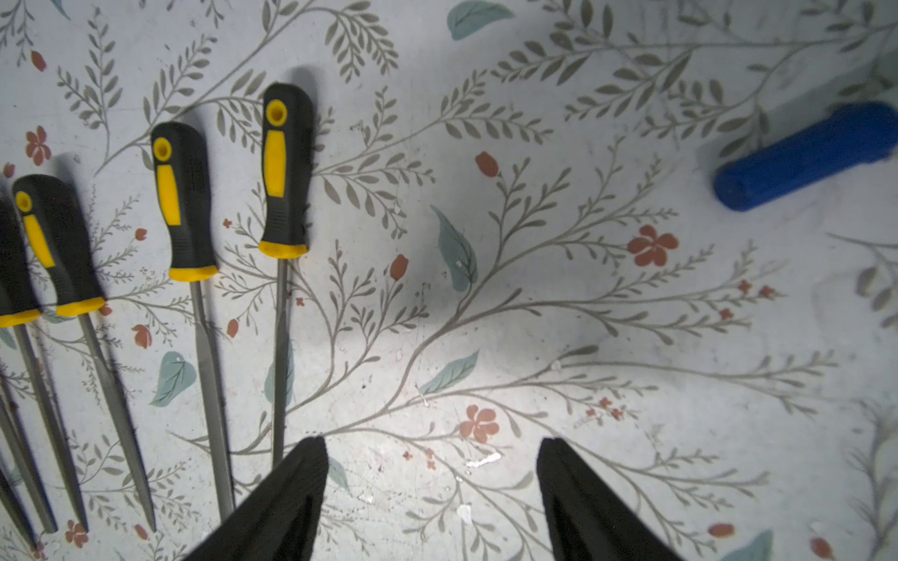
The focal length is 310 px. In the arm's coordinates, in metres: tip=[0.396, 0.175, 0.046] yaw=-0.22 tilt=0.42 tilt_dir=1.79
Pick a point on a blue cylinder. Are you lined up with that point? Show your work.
Blue cylinder: at (806, 155)
Spot straight below the gripper: (454, 395)
Gap right in the picture ~ 0.103 m
Gap up in the picture ~ 0.084 m
Picture right, in the arm's axes = (cos(yaw), sin(yaw)) = (cos(-0.22), sin(-0.22)) = (0.976, -0.218)
Picture up, in the arm's axes = (-sin(yaw), cos(yaw)) = (0.218, 0.976)
Move = gap right * picture right + gap up * picture up = 0.103 * (0.976, -0.218) + 0.084 * (0.218, 0.976) = (0.119, 0.060) m
Target = tip + move = (0.396, 0.175) + (0.119, 0.060) = (0.515, 0.235) m
Length of the move = sqrt(0.119**2 + 0.060**2) = 0.133 m
Lined up (within 0.02 m)? 0.133 >= 0.02, so no
